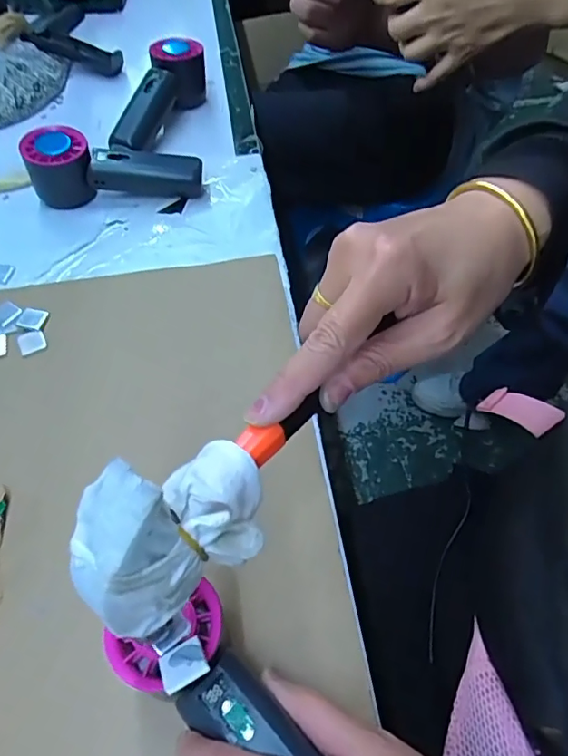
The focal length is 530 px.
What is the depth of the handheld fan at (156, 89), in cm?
55.8
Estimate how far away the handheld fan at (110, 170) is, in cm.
49.6
